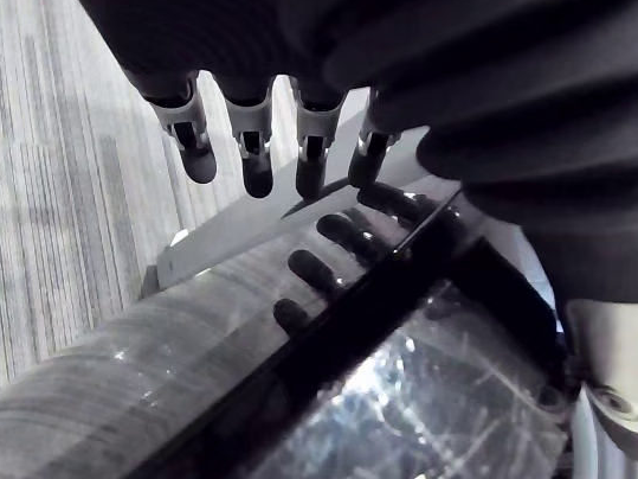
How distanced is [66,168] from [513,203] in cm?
71.1

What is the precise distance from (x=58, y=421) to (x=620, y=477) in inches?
11.57

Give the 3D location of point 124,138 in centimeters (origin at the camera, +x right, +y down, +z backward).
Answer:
(-36.4, -19.0, -68.7)

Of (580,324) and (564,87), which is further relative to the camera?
(580,324)

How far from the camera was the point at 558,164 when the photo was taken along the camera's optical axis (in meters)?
0.05

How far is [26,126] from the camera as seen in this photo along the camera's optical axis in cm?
58.1

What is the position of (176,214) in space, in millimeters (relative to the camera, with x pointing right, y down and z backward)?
(-279, -50, -716)

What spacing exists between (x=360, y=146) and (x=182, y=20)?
10.6cm

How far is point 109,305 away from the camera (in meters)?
0.59

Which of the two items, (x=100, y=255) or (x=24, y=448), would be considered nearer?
(x=24, y=448)

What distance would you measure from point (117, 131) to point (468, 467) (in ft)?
2.50

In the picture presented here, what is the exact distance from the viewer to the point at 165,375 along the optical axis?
12.6 centimetres

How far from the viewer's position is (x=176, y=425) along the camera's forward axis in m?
0.11

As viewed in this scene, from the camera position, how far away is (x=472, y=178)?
0.212 ft

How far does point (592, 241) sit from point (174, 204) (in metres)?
0.74

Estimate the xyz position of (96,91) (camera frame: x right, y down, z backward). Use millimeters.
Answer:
(-409, -271, -676)

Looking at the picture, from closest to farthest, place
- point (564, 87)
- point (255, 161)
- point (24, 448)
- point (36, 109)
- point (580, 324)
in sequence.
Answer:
point (564, 87) → point (580, 324) → point (24, 448) → point (255, 161) → point (36, 109)

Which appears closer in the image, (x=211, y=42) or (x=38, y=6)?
(x=211, y=42)

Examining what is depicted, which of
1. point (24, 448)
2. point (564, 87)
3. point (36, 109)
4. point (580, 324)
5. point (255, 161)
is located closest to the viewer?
point (564, 87)

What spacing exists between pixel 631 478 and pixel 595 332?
0.20 m

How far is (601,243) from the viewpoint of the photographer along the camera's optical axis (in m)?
0.06

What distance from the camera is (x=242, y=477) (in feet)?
0.31

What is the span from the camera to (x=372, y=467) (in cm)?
10.2
